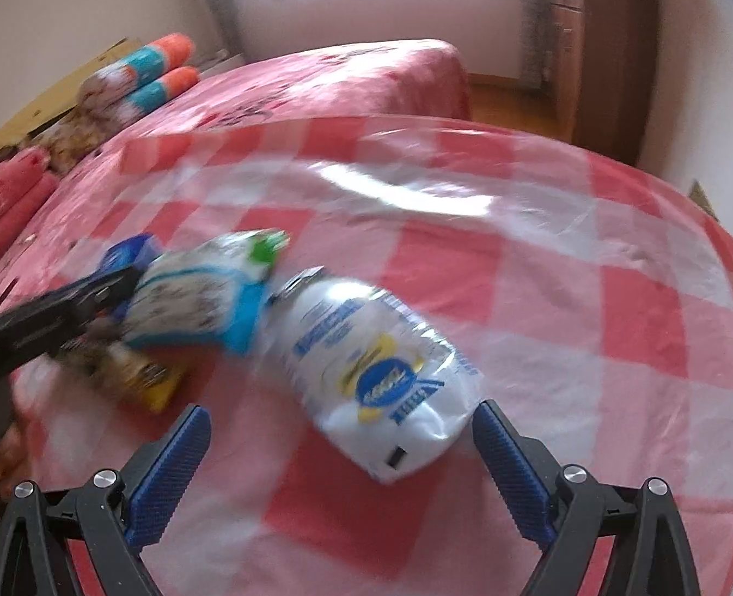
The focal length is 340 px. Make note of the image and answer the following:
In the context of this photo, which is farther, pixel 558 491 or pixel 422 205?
pixel 422 205

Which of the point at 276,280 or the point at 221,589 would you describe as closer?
the point at 221,589

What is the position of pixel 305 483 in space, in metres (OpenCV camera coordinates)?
(-0.023, 0.071, 0.113)

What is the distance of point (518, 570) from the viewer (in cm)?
8.0

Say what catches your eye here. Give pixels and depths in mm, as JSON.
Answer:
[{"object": "white packet", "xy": [370, 368], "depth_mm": 107}]

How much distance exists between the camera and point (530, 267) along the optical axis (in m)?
0.15

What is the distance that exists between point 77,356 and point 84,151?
1841 mm

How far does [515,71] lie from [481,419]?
93.83 inches

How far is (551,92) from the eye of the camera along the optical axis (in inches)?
56.03

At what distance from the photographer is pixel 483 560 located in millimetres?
85

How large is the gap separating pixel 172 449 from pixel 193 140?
372 mm

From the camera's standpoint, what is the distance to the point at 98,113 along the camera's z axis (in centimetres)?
118.9

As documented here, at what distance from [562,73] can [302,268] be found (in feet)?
5.44

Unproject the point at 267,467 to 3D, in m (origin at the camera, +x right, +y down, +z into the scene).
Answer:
(-0.039, 0.068, 0.119)

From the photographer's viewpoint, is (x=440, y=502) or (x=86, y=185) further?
(x=86, y=185)

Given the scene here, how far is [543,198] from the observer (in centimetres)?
17.8

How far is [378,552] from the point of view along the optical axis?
9.3cm

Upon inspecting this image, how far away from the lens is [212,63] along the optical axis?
1838 mm
